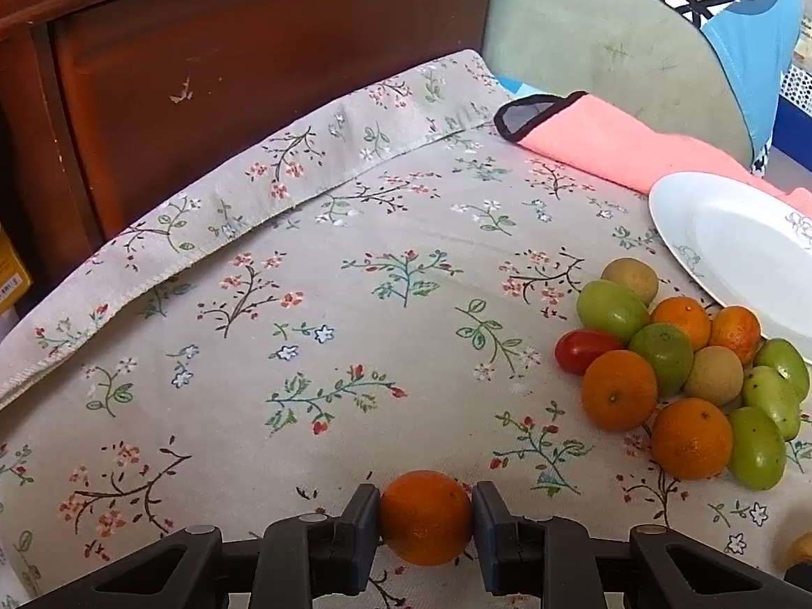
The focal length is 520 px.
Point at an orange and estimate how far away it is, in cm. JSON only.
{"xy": [427, 518], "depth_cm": 13.3}
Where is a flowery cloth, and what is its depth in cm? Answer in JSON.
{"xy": [292, 342], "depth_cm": 22.3}
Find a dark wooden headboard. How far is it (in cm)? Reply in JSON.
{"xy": [234, 28], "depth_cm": 23.0}
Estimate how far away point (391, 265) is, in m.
0.26
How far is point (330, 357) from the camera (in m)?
0.22
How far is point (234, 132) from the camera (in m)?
0.28
